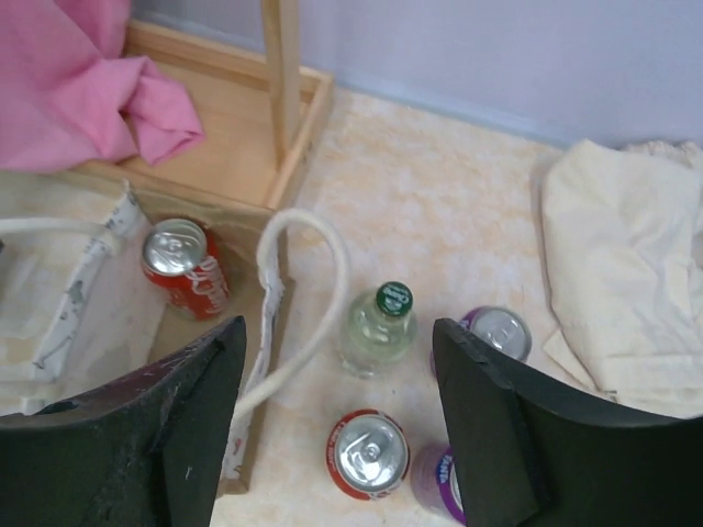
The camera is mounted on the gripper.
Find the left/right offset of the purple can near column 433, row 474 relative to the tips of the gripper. Something like 7.3 cm right.
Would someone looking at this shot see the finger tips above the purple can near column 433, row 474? Yes.
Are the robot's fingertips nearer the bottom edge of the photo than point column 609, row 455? No.
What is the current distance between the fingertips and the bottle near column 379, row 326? The fingertips are 18.6 cm from the bottle near column 379, row 326.
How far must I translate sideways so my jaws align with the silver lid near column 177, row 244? About 14.4 cm left.
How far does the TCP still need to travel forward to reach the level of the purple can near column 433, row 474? 1.7 cm or so.
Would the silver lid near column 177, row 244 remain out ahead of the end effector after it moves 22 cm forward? no
